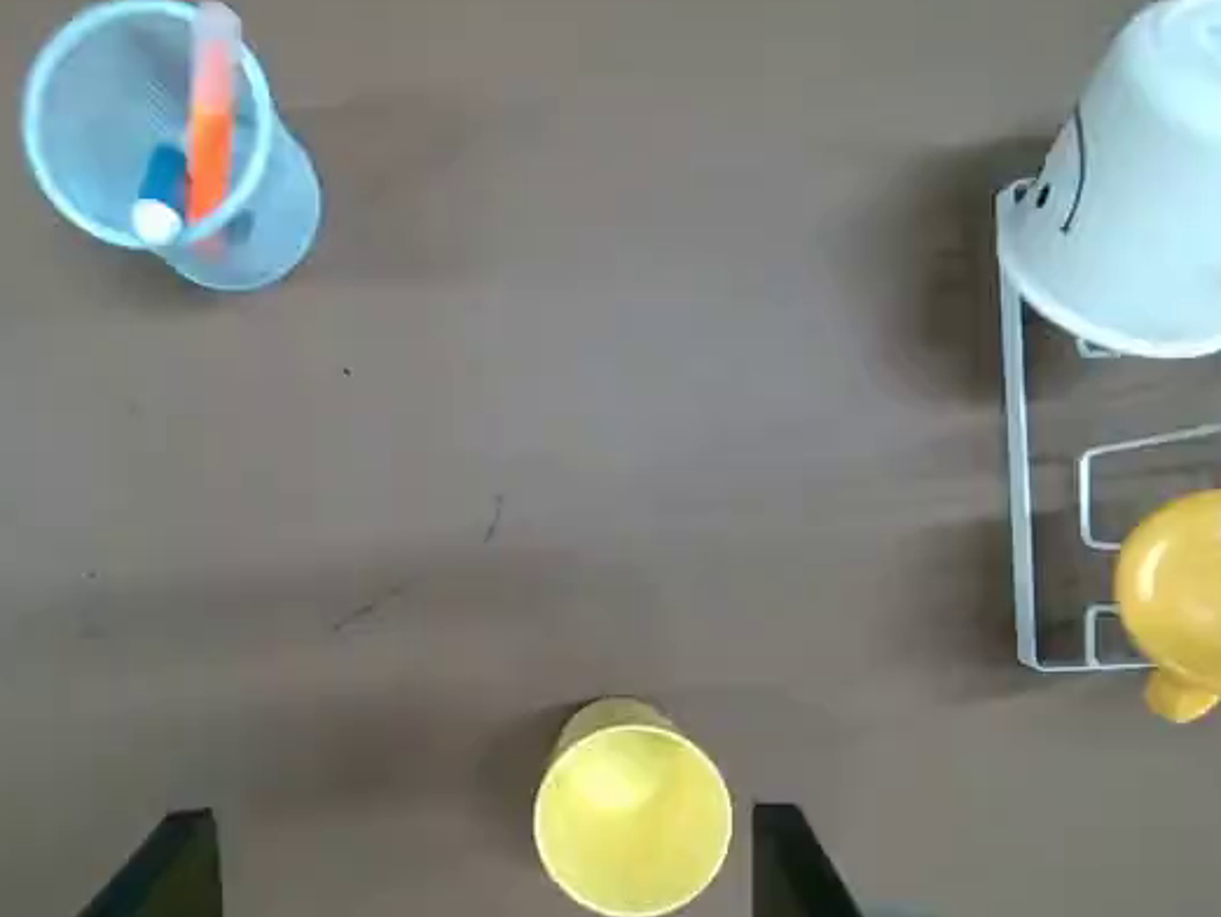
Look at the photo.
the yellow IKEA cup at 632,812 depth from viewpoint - 40 cm
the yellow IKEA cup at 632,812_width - 8 cm
